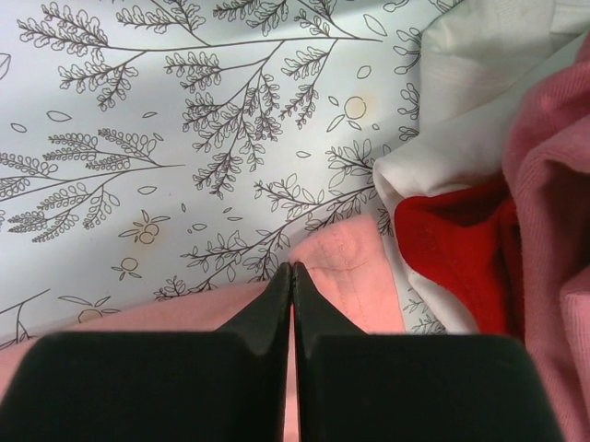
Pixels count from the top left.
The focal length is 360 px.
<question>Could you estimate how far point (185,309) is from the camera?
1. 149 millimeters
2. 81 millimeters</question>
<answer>1</answer>
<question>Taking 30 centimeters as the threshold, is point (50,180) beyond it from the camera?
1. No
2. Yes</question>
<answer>1</answer>
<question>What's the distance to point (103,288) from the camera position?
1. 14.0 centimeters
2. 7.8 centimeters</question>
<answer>1</answer>
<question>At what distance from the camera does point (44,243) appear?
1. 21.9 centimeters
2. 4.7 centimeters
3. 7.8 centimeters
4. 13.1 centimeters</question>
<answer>4</answer>
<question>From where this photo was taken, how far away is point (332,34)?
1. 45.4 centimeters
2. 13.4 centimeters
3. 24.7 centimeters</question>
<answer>2</answer>
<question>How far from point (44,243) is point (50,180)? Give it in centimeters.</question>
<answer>2.4 centimeters</answer>
